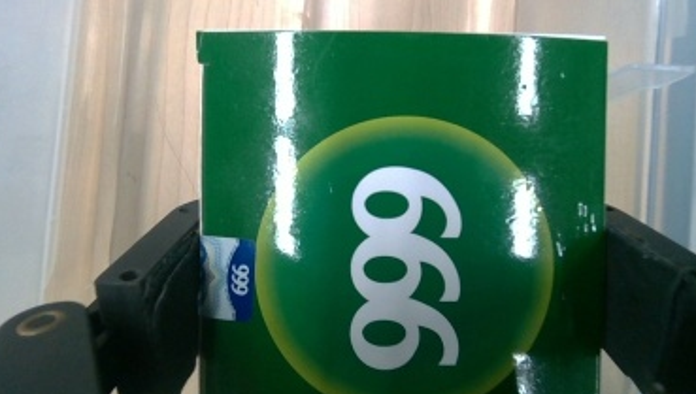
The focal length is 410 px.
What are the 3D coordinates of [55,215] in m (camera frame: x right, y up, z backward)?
(-0.135, -0.009, -0.186)

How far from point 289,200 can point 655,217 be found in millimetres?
175

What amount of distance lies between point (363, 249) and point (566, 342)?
0.134 feet

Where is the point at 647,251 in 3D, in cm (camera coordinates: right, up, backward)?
(5.0, -0.9, -6.7)

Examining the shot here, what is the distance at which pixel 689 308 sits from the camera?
0.061m

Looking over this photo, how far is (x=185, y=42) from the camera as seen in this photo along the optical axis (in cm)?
18.3

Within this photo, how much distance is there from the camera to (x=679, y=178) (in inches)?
6.85

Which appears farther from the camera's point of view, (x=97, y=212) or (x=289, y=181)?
(x=97, y=212)

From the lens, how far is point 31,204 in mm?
186

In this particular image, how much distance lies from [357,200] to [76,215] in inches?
6.66

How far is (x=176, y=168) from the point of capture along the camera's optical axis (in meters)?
0.183

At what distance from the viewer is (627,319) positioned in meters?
0.071

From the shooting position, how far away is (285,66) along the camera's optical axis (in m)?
0.072

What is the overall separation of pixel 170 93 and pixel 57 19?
0.065 metres

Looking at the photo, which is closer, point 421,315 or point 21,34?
point 421,315

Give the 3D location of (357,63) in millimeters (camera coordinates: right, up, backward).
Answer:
(2, 24, -72)

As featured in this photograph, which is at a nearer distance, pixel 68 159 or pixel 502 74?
pixel 502 74

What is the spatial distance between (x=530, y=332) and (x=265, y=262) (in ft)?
0.163

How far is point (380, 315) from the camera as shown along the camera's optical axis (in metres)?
0.073

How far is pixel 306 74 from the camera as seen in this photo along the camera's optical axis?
2.85 inches

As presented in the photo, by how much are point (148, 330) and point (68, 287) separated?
15.7cm
